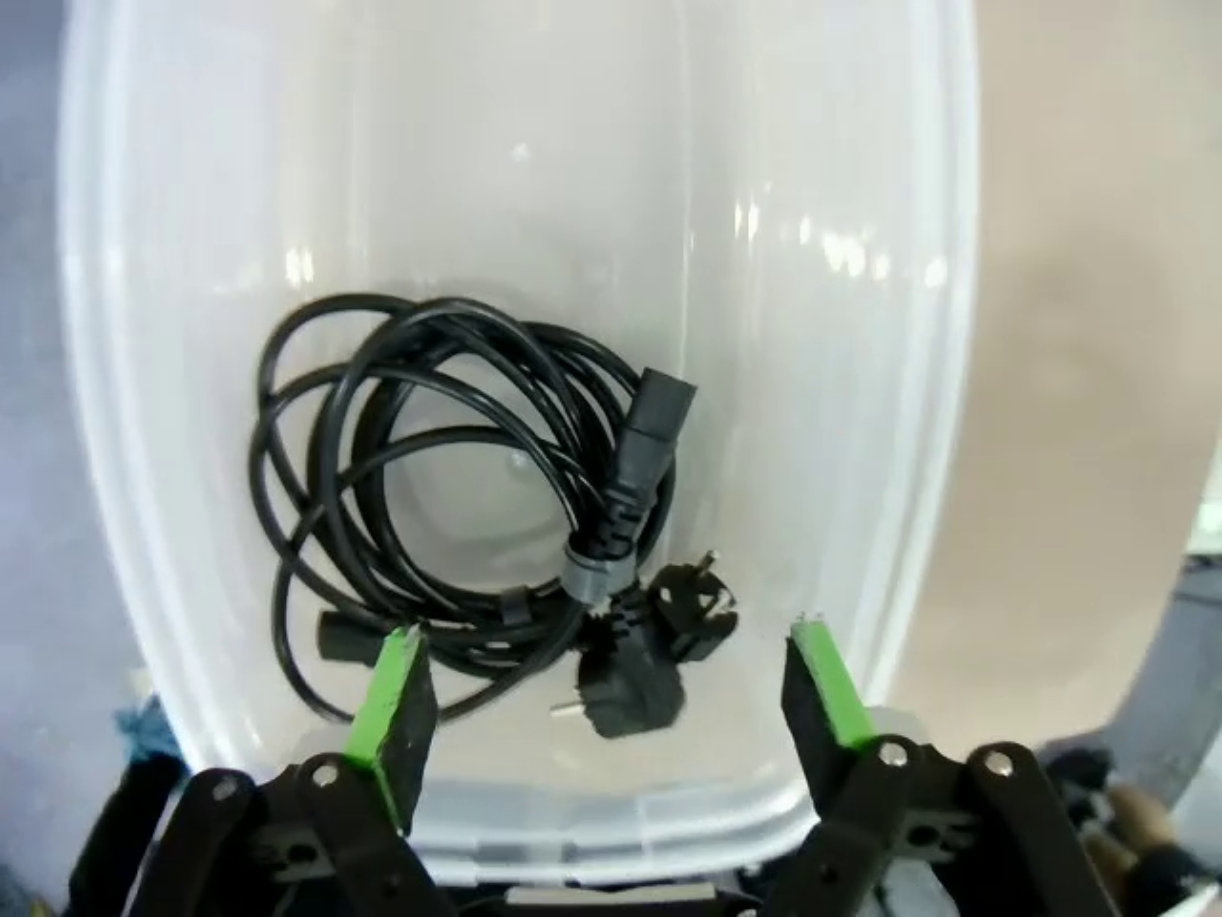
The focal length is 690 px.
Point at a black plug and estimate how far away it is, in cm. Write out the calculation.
Location: (694, 602)
Endpoints: (680, 563), (710, 652)
Apparent size = sqrt((710 - 680)^2 + (652 - 563)^2) = 94 px
True size: about 3.5 cm
Distance from the camera = focal length * true size / apparent size = 690 * 3.5 / 94 = 25.7 cm
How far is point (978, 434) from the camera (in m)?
0.292
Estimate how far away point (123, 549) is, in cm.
15.1
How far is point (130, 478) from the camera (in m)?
0.151
